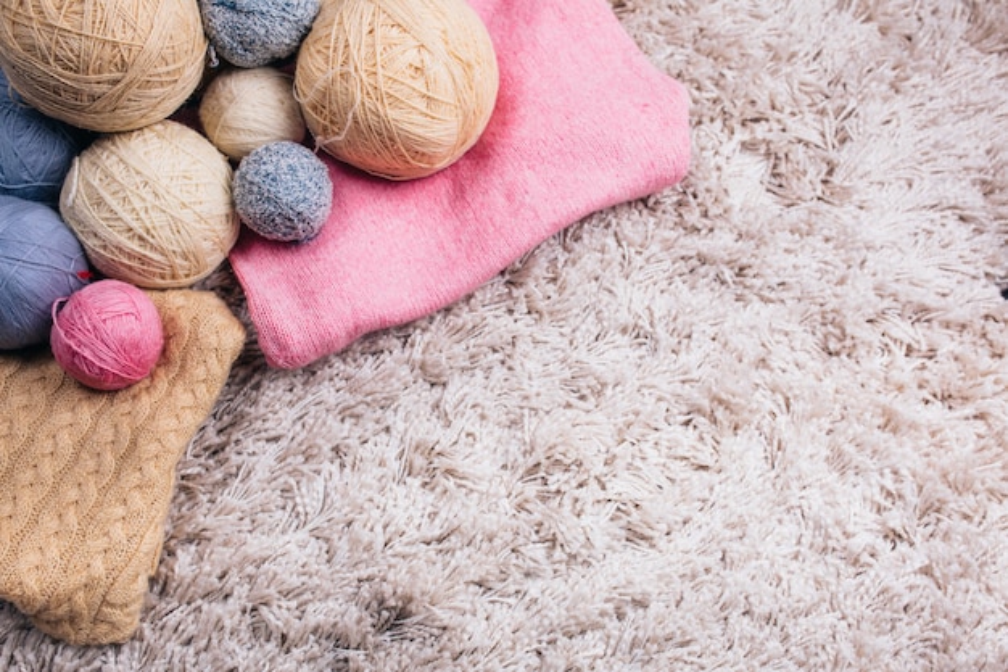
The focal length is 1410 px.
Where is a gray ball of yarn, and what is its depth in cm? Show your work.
Pixel: (282, 192)
Endpoints: (252, 152), (316, 234)
Size in the image = sqrt((316 - 252)**2 + (234 - 152)**2) = 104 px
Actual size ~ 5.4 cm
Depth = focal length * actual size / size in the image = 1410 * 5.4 / 104 = 73.2 cm
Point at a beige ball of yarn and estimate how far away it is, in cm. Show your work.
Pixel: (152, 205)
Endpoints: (66, 178), (237, 234)
Size in the image = sqrt((237 - 66)**2 + (234 - 178)**2) = 180 px
Actual size ~ 9.4 cm
Depth = focal length * actual size / size in the image = 1410 * 9.4 / 180 = 73.6 cm
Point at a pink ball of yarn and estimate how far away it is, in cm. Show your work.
Pixel: (107, 336)
Endpoints: (53, 326), (163, 344)
Size in the image = sqrt((163 - 53)**2 + (344 - 326)**2) = 111 px
Actual size ~ 5.7 cm
Depth = focal length * actual size / size in the image = 1410 * 5.7 / 111 = 72.4 cm
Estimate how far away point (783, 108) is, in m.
0.829
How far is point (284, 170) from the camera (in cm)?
72.9
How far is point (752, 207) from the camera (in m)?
0.815
